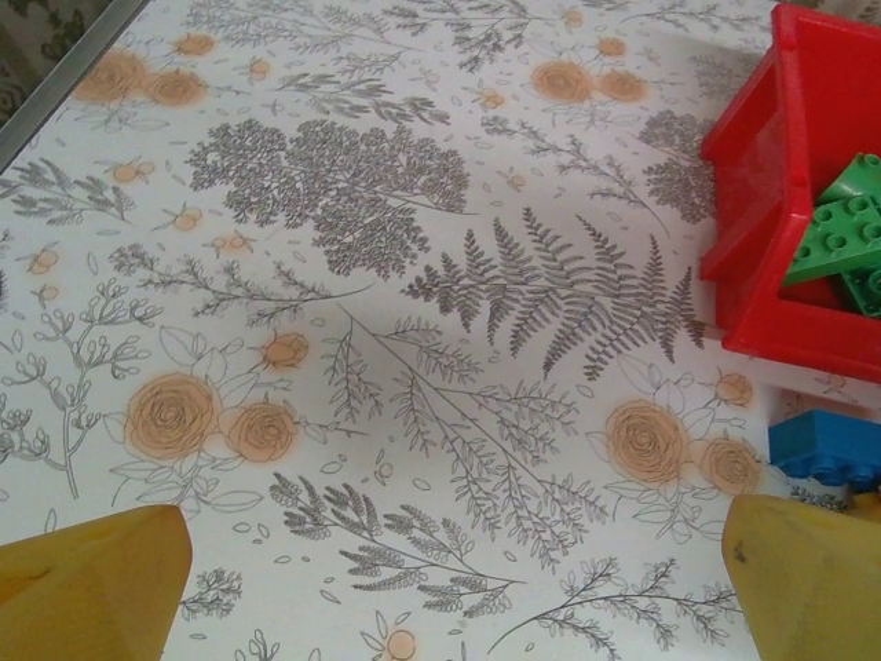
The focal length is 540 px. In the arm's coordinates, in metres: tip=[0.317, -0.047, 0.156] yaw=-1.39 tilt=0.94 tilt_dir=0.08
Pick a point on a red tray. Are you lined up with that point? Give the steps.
Red tray: at (803, 124)
Going straight down, the gripper lands at: (410, 577)
Offset right in the image ≈ 0.169 m
Offset up in the image ≈ 0.179 m
Image right, in the arm's axes = (cos(yaw), sin(yaw)) = (cos(-1.39), sin(-1.39)) = (0.180, -0.984)
Image up, in the arm's axes = (-sin(yaw), cos(yaw)) = (0.984, 0.180)
Move = offset right × image right + offset up × image up = 0.169 × (0.180, -0.984) + 0.179 × (0.984, 0.180) = (0.207, -0.134) m
New position = tip + move = (0.317, -0.047) + (0.207, -0.134) = (0.524, -0.181) m
Distance to move = √(0.207² + (-0.134)²) = 0.247 m
Lined up (within 0.02 m)? 0.247 ≥ 0.02, so no
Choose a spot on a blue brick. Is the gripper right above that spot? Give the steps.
Blue brick: at (833, 448)
Going straight down, the gripper lands at: (410, 577)
Offset right in the image ≈ 0.177 m
Offset up in the image ≈ 0.046 m
Image right, in the arm's axes = (cos(yaw), sin(yaw)) = (cos(-1.39), sin(-1.39)) = (0.180, -0.984)
Image up, in the arm's axes = (-sin(yaw), cos(yaw)) = (0.984, 0.180)
Move = offset right × image right + offset up × image up = 0.177 × (0.180, -0.984) + 0.046 × (0.984, 0.180) = (0.077, -0.166) m
New position = tip + move = (0.317, -0.047) + (0.077, -0.166) = (0.394, -0.213) m
Distance to move = √(0.077² + (-0.166)²) = 0.183 m
Lined up (within 0.02 m)? 0.183 ≥ 0.02, so no
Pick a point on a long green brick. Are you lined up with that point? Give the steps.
Long green brick: at (843, 237)
Going straight down, the gripper lands at: (410, 577)
Offset right in the image ≈ 0.209 m
Offset up in the image ≈ 0.148 m
Image right, in the arm's axes = (cos(yaw), sin(yaw)) = (cos(-1.39), sin(-1.39)) = (0.180, -0.984)
Image up, in the arm's axes = (-sin(yaw), cos(yaw)) = (0.984, 0.180)
Move = offset right × image right + offset up × image up = 0.209 × (0.180, -0.984) + 0.148 × (0.984, 0.180) = (0.183, -0.179) m
New position = tip + move = (0.317, -0.047) + (0.183, -0.179) = (0.500, -0.226) m
Distance to move = √(0.183² + (-0.179)²) = 0.256 m
Lined up (within 0.02 m)? 0.256 ≥ 0.02, so no
